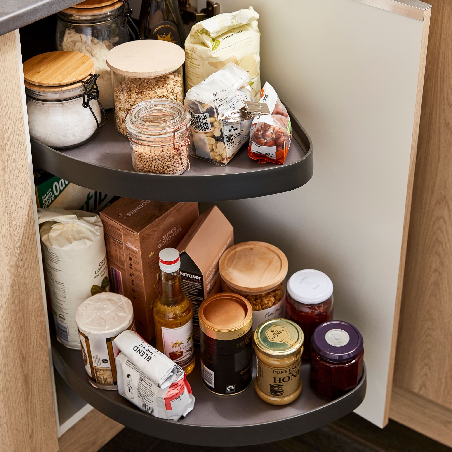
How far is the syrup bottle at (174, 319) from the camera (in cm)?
149.6
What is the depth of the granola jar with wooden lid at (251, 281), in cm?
154.7
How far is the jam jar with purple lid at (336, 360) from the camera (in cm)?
149.2
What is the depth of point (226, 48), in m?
1.462
